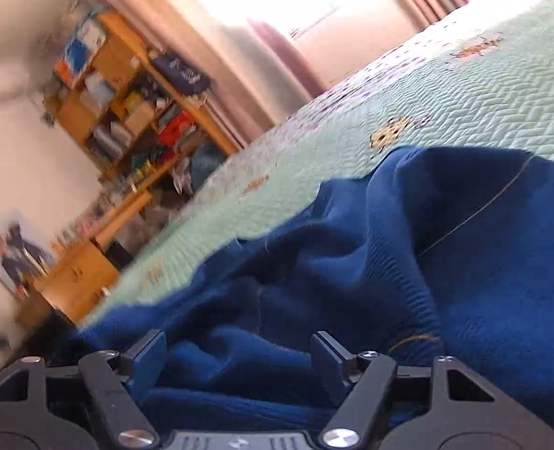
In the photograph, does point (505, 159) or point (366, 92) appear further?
point (366, 92)

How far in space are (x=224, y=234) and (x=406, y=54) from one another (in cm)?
92.5

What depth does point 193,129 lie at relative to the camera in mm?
2323

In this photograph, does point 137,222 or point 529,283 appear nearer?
point 529,283

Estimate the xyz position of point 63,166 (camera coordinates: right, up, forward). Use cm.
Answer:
(-163.1, 48.8, 231.3)

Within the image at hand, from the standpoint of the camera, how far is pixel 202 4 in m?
2.140

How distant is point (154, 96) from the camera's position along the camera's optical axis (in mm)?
2306

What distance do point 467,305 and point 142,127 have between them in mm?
2555

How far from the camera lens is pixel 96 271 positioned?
62.86 inches

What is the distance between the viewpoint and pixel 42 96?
94.00 inches

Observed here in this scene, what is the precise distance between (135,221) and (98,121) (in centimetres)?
85.2

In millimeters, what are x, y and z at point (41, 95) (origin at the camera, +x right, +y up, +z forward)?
(-1995, 1185, 2377)

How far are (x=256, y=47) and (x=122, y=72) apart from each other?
961mm

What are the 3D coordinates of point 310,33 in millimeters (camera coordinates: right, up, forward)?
(261, 1348, 2190)

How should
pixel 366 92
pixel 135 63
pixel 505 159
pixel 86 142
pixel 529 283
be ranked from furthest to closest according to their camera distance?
pixel 86 142, pixel 135 63, pixel 366 92, pixel 505 159, pixel 529 283

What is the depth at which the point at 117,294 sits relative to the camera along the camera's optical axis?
854 millimetres

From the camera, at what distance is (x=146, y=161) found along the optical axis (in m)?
2.564

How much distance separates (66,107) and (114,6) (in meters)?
0.917

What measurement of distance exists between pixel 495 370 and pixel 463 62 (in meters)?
0.598

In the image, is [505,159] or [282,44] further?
[282,44]

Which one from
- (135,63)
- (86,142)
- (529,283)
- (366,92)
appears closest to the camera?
(529,283)

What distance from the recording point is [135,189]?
6.946ft

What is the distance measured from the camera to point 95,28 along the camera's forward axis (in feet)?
6.535
